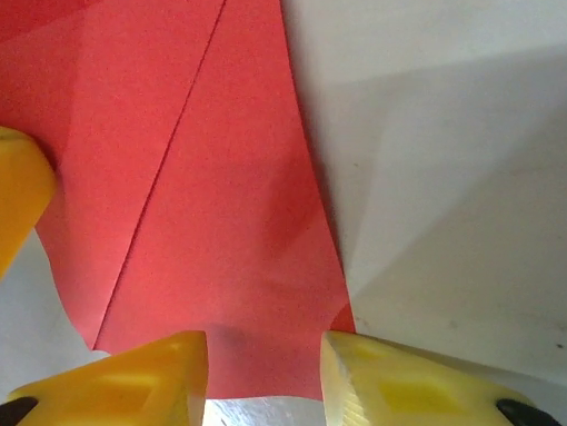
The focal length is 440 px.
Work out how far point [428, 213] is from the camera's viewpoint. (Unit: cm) 7.0
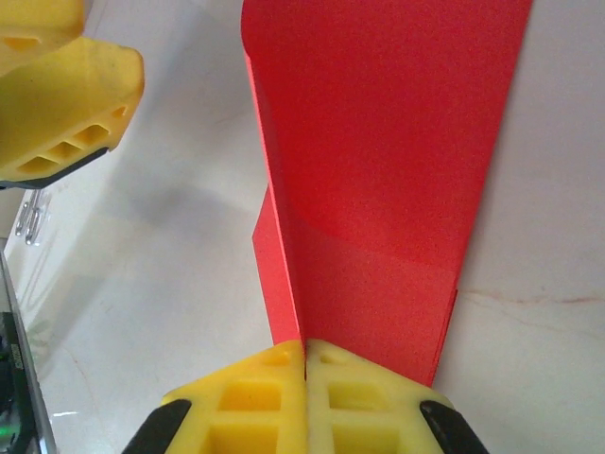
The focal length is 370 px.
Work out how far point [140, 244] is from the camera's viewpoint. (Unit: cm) 24.8
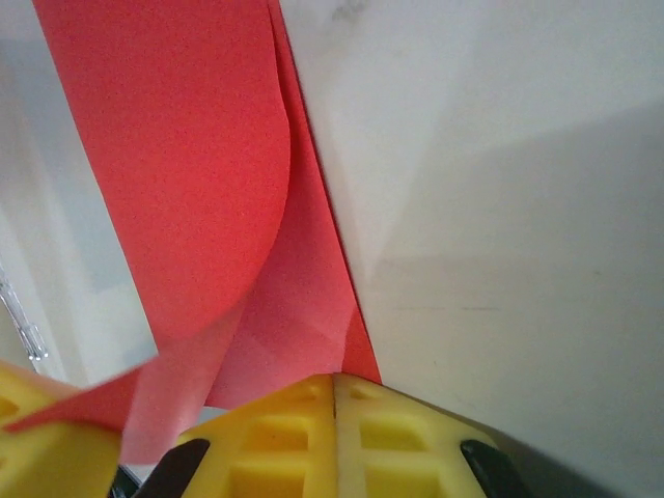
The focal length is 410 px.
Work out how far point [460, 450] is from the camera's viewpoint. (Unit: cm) 6.1
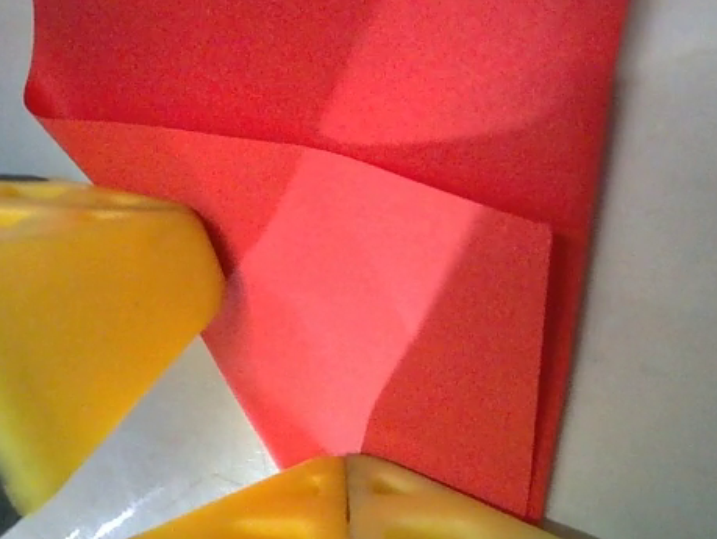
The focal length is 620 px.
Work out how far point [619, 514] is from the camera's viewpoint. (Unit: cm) 6.7
